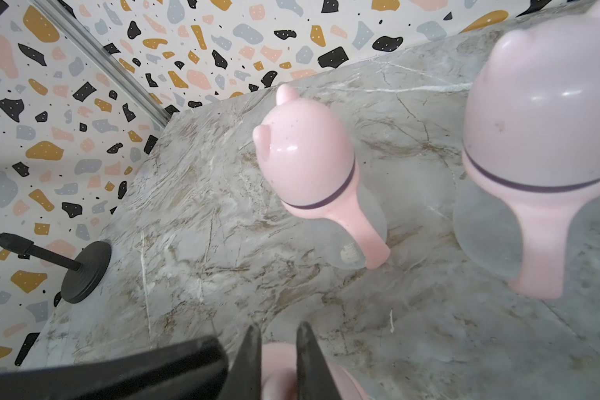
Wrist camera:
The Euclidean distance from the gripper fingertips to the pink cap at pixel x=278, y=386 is 1.9 centimetres.
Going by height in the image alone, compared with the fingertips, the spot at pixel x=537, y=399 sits lower.
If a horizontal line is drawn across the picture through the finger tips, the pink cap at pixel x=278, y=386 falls below it.
